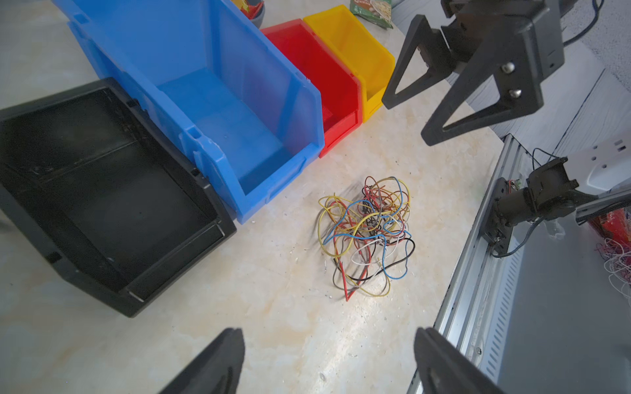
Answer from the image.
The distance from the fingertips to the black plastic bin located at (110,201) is 0.282 m.
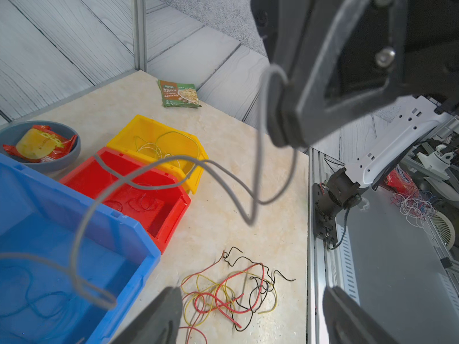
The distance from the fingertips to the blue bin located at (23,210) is 0.402 m.
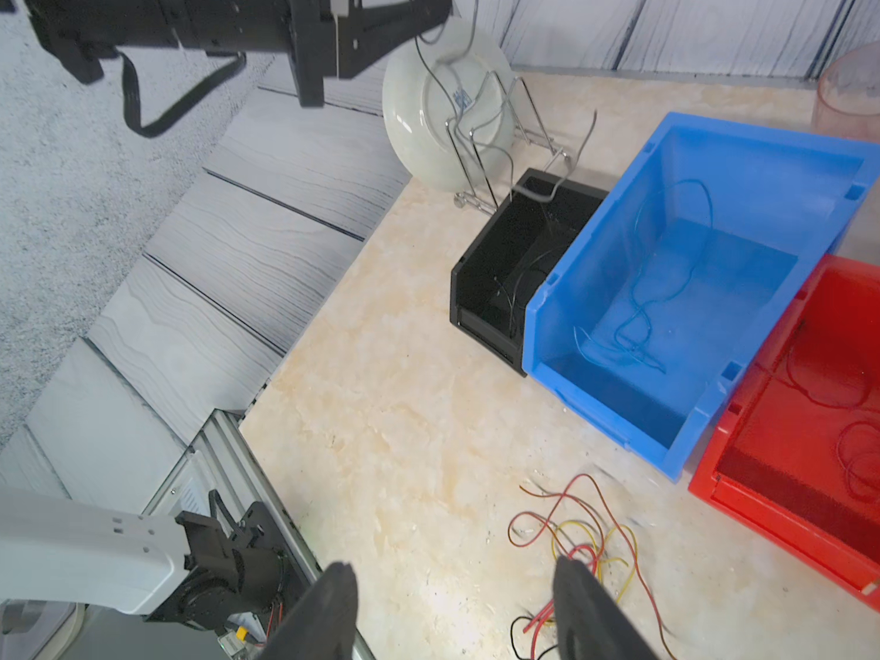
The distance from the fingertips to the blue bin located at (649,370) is 0.331 m.
